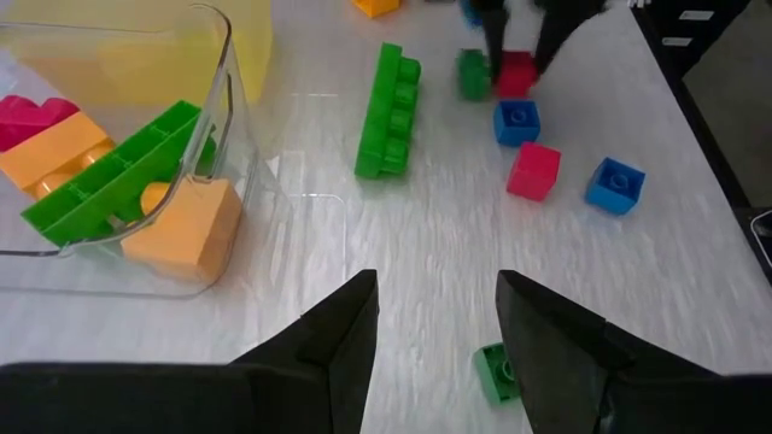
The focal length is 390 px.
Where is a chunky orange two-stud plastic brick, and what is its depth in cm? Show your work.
Location: (183, 242)
Edge pixels: (167, 274), (195, 179)
Size in pixels = √((195 − 167)² + (274 − 179)²) = 99 px
Physical size ≈ 6.6 cm
Distance = focal length × physical size / size in pixels = 390 × 6.6 / 99 = 26.0 cm
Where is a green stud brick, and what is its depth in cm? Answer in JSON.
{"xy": [491, 363], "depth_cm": 23.6}
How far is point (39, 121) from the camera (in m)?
0.290
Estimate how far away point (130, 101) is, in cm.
33.8
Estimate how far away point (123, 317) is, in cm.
25.8
